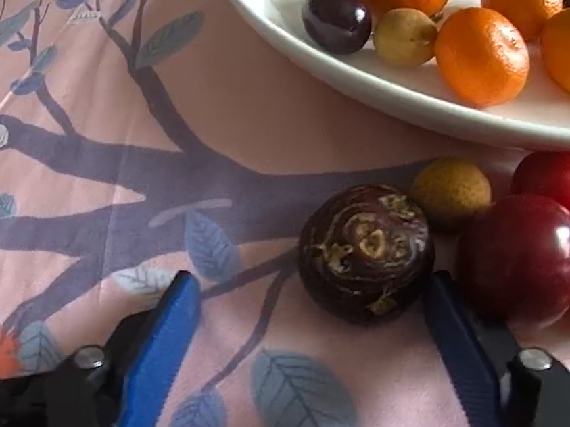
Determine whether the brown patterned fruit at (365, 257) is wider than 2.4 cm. Yes
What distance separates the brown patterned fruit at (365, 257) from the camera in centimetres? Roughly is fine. 11 cm
